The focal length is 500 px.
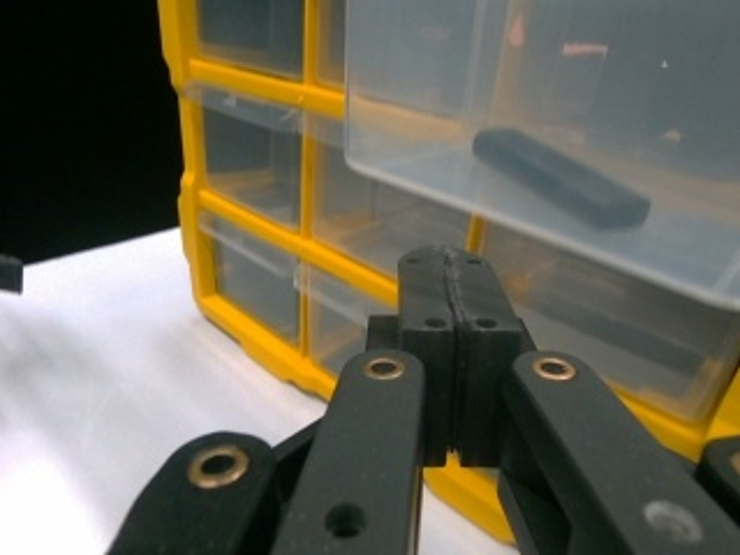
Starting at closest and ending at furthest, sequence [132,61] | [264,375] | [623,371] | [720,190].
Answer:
[720,190]
[623,371]
[264,375]
[132,61]

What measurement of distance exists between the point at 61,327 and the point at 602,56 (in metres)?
0.442

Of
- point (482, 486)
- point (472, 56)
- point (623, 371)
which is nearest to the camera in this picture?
point (472, 56)

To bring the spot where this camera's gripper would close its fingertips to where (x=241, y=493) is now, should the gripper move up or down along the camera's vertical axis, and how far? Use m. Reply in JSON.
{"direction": "down", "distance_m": 0.017}

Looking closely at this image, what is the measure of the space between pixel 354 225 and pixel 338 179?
2.8cm

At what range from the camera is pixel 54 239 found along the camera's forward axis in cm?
107.8

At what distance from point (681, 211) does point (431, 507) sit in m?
0.219

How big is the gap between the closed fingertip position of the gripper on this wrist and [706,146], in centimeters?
10.3

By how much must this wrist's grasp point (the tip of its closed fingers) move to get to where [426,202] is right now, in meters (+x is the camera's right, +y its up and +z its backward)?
(0.014, 0.045, -0.147)

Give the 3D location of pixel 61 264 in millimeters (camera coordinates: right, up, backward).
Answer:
(-308, 13, -518)

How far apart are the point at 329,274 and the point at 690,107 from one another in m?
0.218

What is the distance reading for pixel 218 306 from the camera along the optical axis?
16.90 inches

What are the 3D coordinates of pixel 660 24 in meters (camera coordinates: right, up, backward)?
(0.085, 0.075, -0.142)

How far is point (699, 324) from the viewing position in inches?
7.19

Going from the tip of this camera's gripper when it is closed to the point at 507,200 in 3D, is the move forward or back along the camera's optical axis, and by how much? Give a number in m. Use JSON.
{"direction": "forward", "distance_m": 0.081}

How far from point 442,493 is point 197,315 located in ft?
0.890

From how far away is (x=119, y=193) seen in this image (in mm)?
1152

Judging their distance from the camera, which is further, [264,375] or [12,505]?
[264,375]

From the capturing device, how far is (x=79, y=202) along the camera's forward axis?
1.094 metres

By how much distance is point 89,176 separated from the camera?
3.577ft

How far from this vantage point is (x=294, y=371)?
366mm

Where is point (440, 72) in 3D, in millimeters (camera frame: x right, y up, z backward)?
(28, 80, -194)

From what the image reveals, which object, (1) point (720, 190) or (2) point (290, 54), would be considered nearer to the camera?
(1) point (720, 190)

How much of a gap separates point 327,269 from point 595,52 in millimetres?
201

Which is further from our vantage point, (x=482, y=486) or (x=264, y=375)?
(x=264, y=375)

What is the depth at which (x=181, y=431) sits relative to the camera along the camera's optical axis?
1.105 ft

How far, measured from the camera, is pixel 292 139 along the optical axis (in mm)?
311
